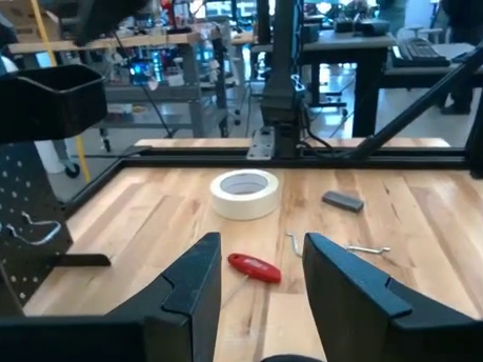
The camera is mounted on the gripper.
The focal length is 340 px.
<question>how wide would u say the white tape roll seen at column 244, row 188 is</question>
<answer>10.8 centimetres</answer>
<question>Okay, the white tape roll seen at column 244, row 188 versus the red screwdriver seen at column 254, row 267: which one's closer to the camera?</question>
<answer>the red screwdriver</answer>
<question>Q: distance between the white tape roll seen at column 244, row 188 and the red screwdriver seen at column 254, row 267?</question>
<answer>20.3 centimetres</answer>
